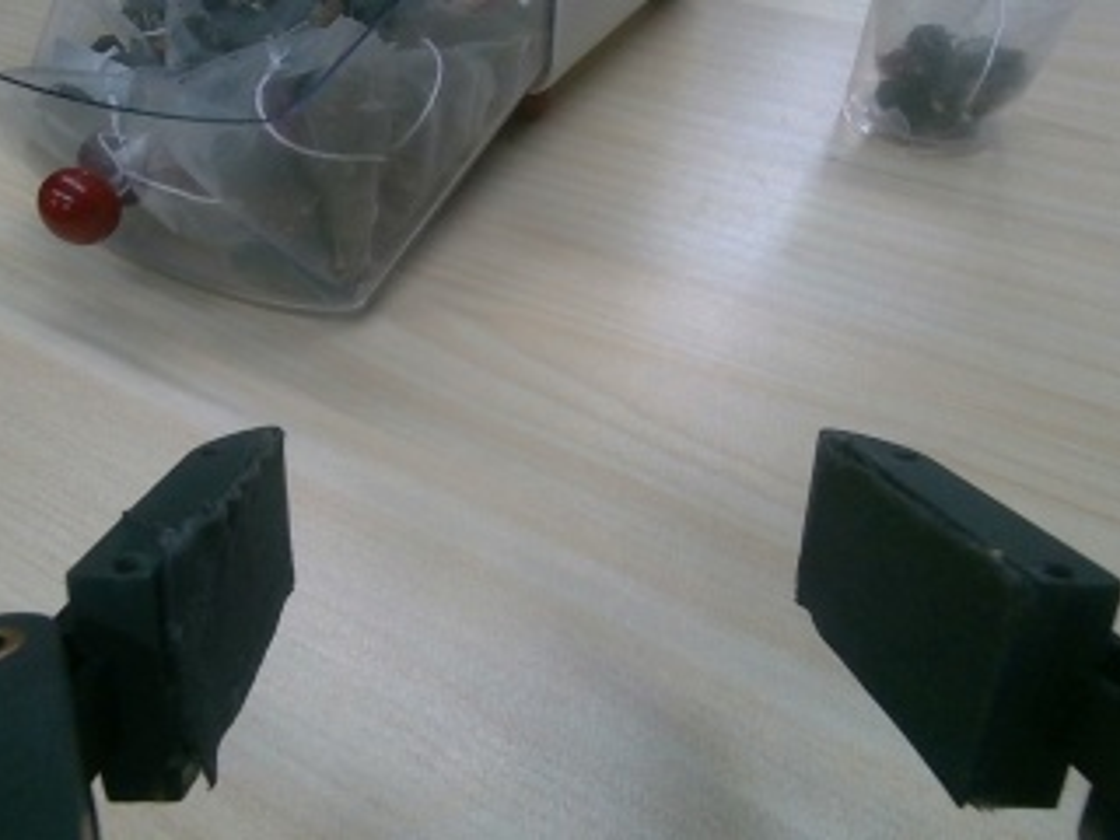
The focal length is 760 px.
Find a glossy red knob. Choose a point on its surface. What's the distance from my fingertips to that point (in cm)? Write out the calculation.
Where the fingertips would meet: at (535, 464), depth ≈ 11.2 cm
Glossy red knob: at (75, 194), depth ≈ 17.0 cm
Forward = object depth − fingertip depth = 17.0 − 11.2 = 5.8 cm
Right of the fingertips ≈ -9.9 cm
Down from the fingertips ≈ -5.7 cm
Straight-line distance = √(forward² + right² + down²) = √(5.8² + (-9.9)² + (-5.7)²) = 12.8 cm
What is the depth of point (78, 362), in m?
0.19
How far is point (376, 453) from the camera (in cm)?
16.7
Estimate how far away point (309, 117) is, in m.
0.14
